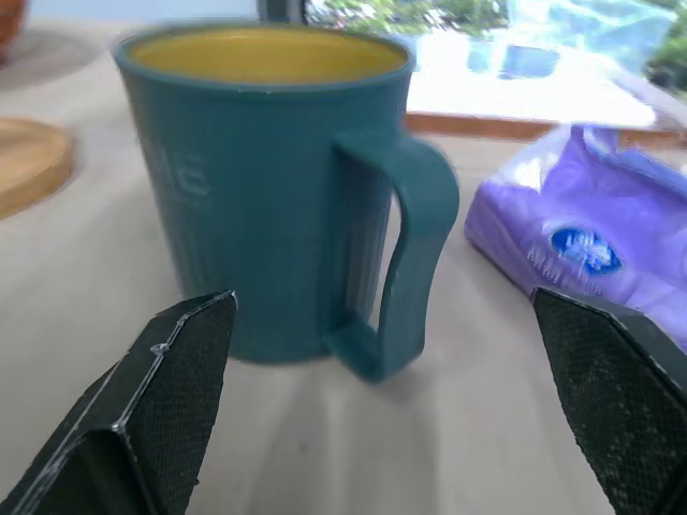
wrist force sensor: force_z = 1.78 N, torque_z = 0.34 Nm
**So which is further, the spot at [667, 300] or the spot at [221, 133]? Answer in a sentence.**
As for the spot at [667, 300] and the spot at [221, 133], the farther away is the spot at [667, 300].

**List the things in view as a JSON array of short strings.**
["teal mug with a yellow inside", "purple plastic packet", "round wooden piece", "reddish-brown object at the top left edge", "pale tabletop", "window with greenery outside", "two black gripper fingers"]

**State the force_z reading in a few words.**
1.78 N

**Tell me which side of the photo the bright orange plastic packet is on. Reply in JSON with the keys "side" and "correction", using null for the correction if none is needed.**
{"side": "right", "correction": "The plastic packet is purple, not bright orange."}

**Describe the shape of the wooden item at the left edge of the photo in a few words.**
Flat and rounded, like a disc

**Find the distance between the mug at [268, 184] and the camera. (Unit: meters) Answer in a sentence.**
The camera is separated from the mug at [268, 184] by 0.104 m.

